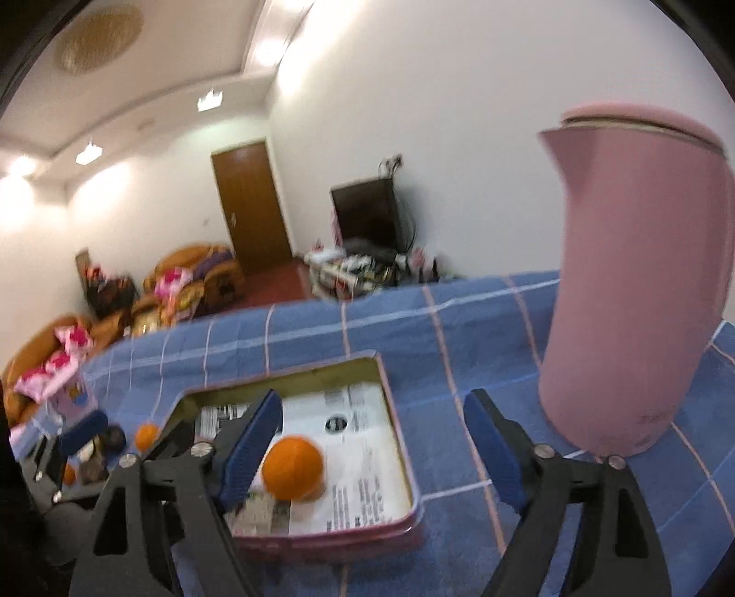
Q: Give the depth of the point at (x=223, y=211) relative to the camera.
A: 358.5cm.
Q: hey which is further back, the point at (x=154, y=269) or the point at (x=588, y=320)
A: The point at (x=154, y=269).
Q: is the point at (x=268, y=218) behind the point at (x=387, y=515) depth-wise
A: Yes.
